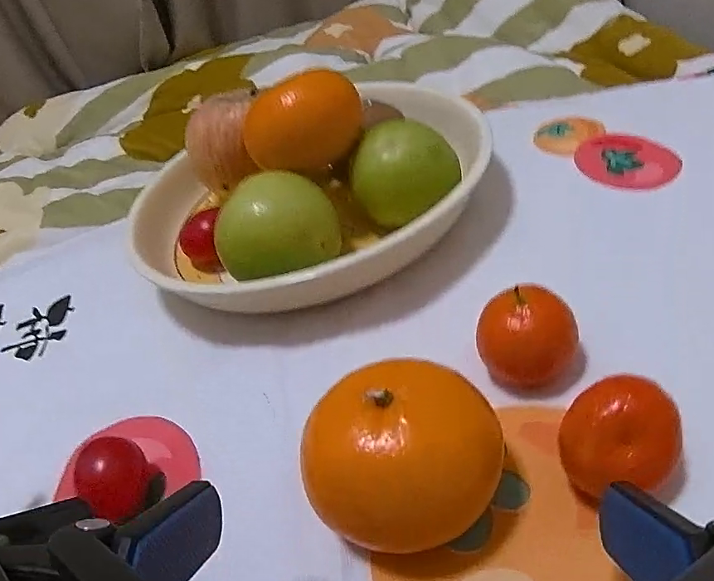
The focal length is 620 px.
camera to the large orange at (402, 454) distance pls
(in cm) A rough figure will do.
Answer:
Maybe 16 centimeters.
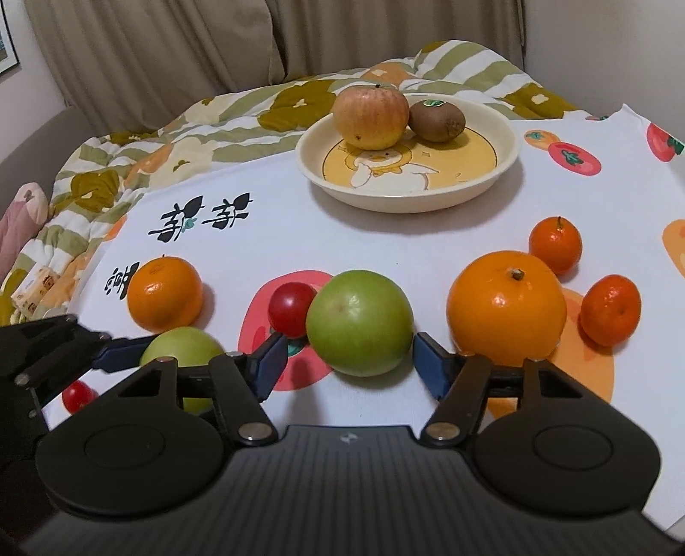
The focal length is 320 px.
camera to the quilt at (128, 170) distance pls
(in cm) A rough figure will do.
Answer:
Maybe 92 centimeters.
